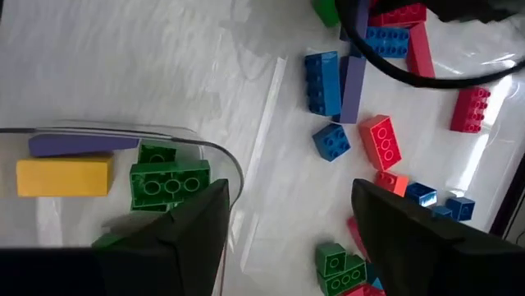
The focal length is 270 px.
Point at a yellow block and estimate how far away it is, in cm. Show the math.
Position in the image: (64, 176)
Edge pixels: (64, 158), (65, 196)
Size in pixels = sqrt((65 - 64)**2 + (196 - 158)**2) = 38 px
Real size ~ 3.1 cm
Depth = focal length * real size / size in pixels = 270 * 3.1 / 38 = 22.0 cm
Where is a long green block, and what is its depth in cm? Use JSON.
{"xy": [336, 284], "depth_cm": 36.3}
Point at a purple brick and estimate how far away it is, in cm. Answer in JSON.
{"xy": [50, 144], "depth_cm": 19.8}
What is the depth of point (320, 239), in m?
0.36
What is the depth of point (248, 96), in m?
0.28
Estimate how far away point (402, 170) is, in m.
0.38
